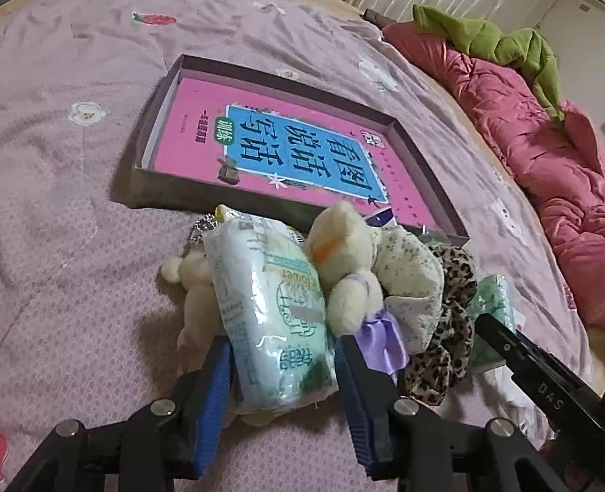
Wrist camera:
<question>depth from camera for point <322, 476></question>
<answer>Roughly 5.9 in from the viewpoint.</answer>
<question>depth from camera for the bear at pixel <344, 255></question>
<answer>Roughly 5.9 in from the viewpoint.</answer>
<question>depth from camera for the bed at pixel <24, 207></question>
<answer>Roughly 5.8 in from the viewpoint.</answer>
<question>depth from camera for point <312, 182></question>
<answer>Roughly 11.7 in from the viewpoint.</answer>
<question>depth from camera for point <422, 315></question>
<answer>Roughly 6.9 in from the viewpoint.</answer>
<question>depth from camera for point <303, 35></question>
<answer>Roughly 22.7 in from the viewpoint.</answer>
